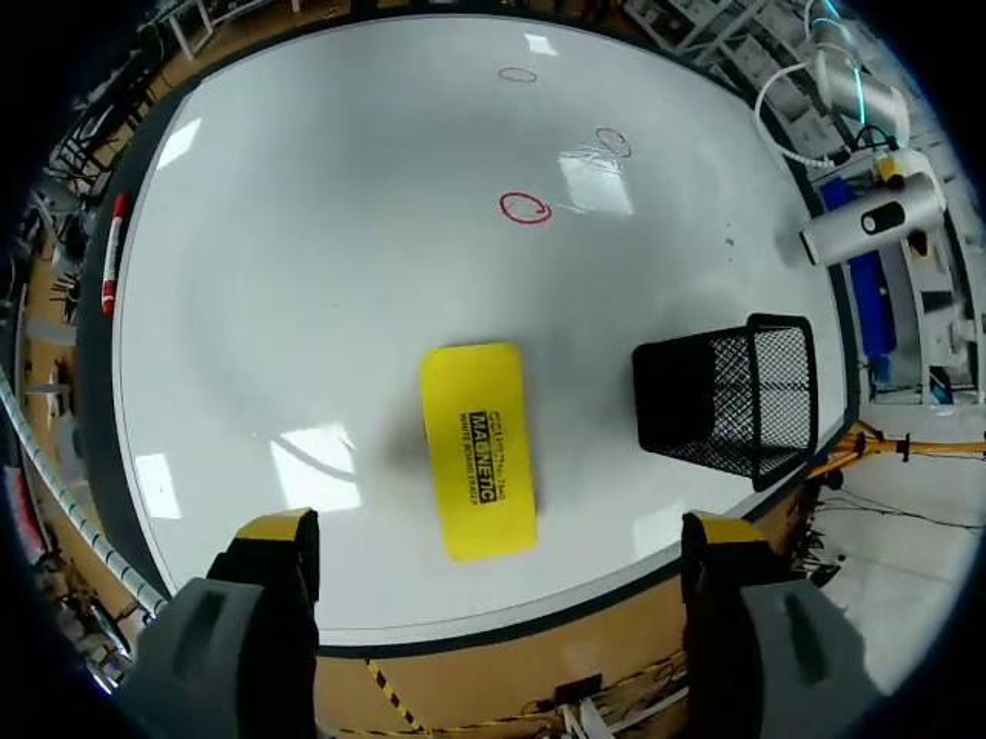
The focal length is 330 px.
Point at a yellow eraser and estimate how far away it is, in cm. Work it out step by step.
Position in the image: (470, 384)
Opposite edges: (430, 456), (528, 447)
Span in pixels = √((528 - 430)² + (456 - 447)²) = 98 px
Real span ≈ 4.8 cm
Depth = focal length · real span / span in pixels = 330 · 4.8 / 98 = 16.2 cm
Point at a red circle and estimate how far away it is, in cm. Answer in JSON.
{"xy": [543, 211], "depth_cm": 19.2}
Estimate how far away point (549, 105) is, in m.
0.200
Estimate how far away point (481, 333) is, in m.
0.181
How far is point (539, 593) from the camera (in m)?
0.182
